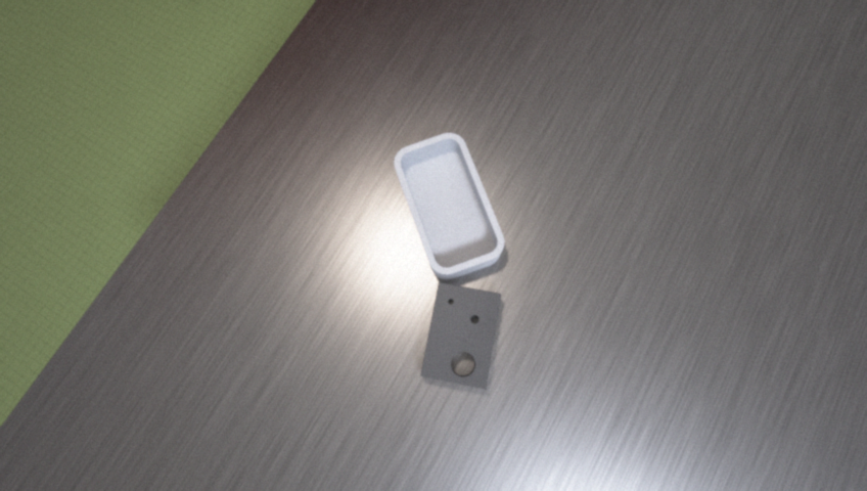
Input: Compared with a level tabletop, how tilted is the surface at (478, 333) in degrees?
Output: about 0 degrees
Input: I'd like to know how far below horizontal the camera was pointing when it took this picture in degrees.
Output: about 76 degrees
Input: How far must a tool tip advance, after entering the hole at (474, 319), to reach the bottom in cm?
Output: about 0.6 centimetres
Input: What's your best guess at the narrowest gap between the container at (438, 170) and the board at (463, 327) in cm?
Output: about 0.5 centimetres
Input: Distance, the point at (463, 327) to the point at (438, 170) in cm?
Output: about 13.3 centimetres
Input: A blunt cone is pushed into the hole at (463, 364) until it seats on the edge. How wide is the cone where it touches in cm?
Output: about 1.8 centimetres
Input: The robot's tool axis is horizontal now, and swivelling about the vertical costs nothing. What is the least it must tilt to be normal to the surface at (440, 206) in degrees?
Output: about 90 degrees
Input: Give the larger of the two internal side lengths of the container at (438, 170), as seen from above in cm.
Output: about 10.0 centimetres
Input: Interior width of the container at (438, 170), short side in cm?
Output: about 5.0 centimetres
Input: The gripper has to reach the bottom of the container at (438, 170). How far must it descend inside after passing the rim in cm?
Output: about 2.1 centimetres
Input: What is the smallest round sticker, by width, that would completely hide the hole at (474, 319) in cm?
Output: about 0.6 centimetres
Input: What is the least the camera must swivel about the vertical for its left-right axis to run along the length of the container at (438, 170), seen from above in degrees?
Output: about 70 degrees
